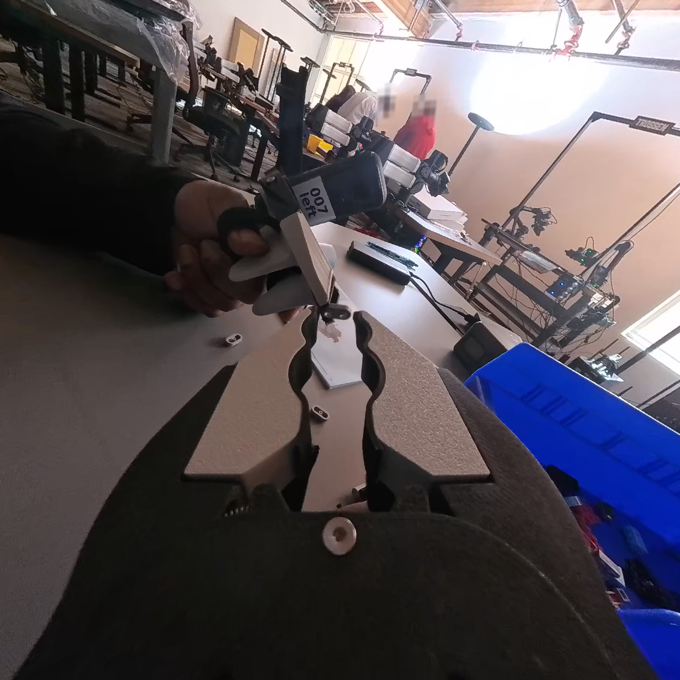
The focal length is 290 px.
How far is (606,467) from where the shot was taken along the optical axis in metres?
0.300

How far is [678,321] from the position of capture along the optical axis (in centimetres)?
266.8

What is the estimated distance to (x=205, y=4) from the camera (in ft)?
14.968

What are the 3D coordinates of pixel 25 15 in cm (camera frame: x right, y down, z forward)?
(-152.9, -157.7, 138.6)

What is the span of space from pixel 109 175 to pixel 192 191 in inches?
2.49

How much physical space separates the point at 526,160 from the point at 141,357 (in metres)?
4.771

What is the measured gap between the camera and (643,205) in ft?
8.906

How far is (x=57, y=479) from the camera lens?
0.133 meters

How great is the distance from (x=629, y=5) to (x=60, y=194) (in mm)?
4977

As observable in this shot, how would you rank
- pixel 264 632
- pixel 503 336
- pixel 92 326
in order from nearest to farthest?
1. pixel 264 632
2. pixel 92 326
3. pixel 503 336

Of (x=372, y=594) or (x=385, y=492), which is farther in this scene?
(x=385, y=492)

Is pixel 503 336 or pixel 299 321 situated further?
pixel 503 336

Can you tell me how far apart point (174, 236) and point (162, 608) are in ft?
0.825

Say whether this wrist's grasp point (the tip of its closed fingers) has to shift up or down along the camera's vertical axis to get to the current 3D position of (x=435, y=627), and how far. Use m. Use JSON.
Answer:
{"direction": "down", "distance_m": 0.056}

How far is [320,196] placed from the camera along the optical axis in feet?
0.846

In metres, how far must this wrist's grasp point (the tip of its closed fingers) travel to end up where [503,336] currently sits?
0.339

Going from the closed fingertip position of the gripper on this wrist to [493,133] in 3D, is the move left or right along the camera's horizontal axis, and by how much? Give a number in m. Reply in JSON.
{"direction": "right", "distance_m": 2.085}

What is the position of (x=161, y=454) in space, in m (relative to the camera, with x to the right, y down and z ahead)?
(-0.042, 0.027, 0.067)

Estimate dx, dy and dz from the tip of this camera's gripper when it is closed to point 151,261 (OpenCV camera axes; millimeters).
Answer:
(-161, -53, 92)

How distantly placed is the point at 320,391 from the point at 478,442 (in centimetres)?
18.7

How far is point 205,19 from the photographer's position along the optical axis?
4.659 meters

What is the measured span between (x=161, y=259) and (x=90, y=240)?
0.207 feet

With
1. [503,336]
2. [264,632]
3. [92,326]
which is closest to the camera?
[264,632]

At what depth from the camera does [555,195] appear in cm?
325.0

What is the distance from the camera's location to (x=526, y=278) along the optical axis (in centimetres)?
337.2

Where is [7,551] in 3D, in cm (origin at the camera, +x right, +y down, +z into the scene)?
(-13.0, 8.2, 11.1)

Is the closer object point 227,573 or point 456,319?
point 227,573
